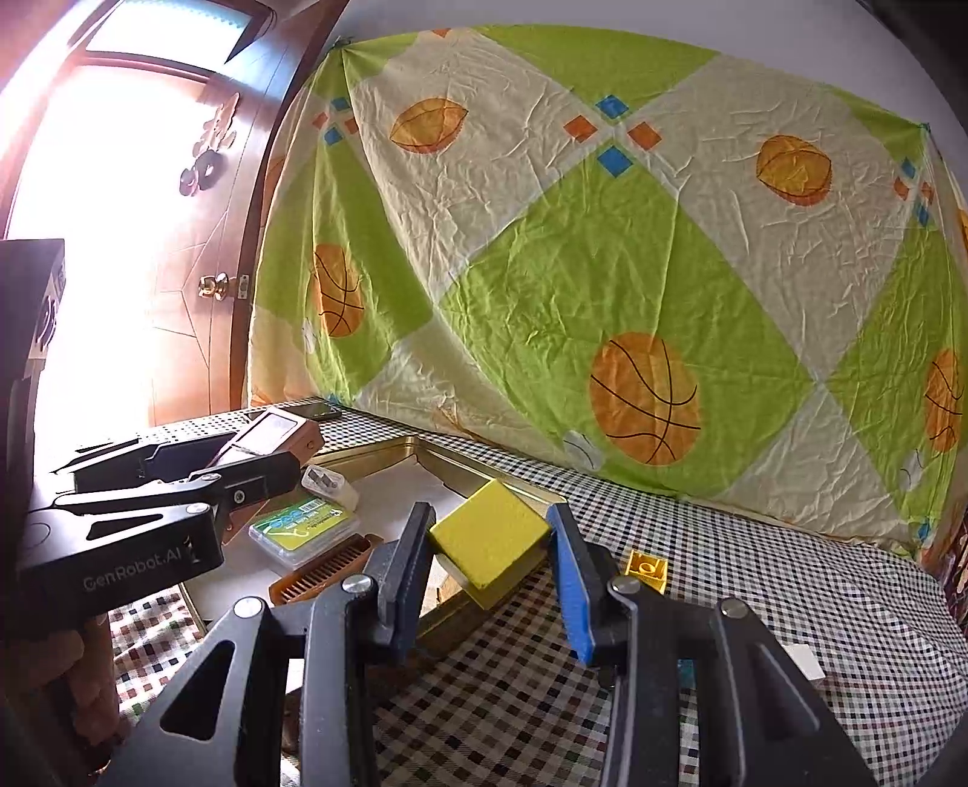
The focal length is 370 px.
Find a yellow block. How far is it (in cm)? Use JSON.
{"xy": [492, 542], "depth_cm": 10.2}
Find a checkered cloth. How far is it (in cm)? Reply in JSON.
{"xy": [509, 709], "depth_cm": 15.6}
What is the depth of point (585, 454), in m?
0.498
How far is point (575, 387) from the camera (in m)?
0.465
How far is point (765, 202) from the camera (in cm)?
32.2
